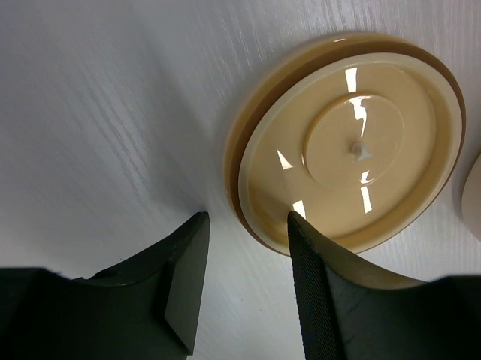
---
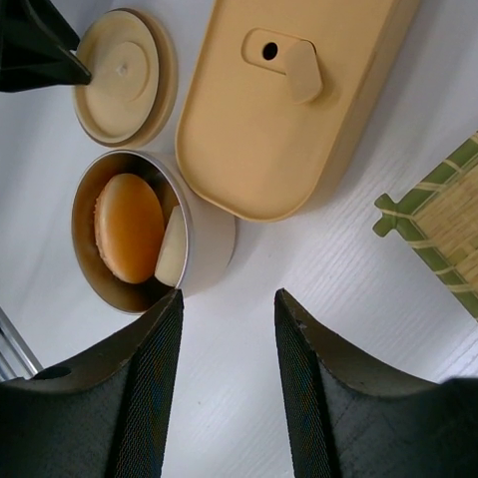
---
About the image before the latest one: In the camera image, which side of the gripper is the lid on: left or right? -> right
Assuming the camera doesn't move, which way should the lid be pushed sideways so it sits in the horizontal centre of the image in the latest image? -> right
